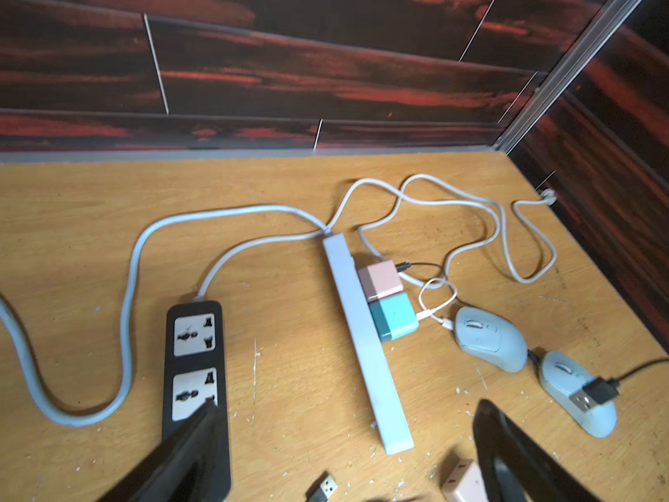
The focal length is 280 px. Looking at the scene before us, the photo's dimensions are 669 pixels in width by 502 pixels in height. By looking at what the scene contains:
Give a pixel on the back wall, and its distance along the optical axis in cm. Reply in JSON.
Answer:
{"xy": [320, 78], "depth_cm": 40.7}

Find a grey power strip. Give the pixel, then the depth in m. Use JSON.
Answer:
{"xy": [368, 347], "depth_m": 0.286}

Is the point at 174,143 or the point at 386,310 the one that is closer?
the point at 386,310

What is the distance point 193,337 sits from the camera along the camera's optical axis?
261 millimetres

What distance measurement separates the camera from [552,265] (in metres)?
0.491

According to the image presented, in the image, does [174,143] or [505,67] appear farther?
[505,67]

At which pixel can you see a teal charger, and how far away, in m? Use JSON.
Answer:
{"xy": [393, 314], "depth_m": 0.299}

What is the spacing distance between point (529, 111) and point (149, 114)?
732 millimetres

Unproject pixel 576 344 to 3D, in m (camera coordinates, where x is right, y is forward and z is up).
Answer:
(0.372, 0.422, -0.134)

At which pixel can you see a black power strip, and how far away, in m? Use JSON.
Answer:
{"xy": [194, 343], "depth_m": 0.258}

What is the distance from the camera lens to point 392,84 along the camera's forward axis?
0.456 meters

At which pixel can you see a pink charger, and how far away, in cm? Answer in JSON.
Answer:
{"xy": [381, 283], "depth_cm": 31.6}

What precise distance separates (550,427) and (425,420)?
17.4 centimetres

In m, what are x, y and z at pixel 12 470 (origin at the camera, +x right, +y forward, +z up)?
(-0.238, 0.213, -0.152)

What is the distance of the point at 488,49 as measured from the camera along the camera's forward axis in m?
0.466

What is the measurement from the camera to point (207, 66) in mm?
348

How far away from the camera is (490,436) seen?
81 millimetres

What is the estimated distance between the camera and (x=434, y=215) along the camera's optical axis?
48.5 centimetres

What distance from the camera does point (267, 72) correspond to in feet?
1.235

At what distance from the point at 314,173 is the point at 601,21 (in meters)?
0.575

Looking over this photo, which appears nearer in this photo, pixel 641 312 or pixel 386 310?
pixel 386 310

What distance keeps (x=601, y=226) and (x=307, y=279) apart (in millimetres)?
606
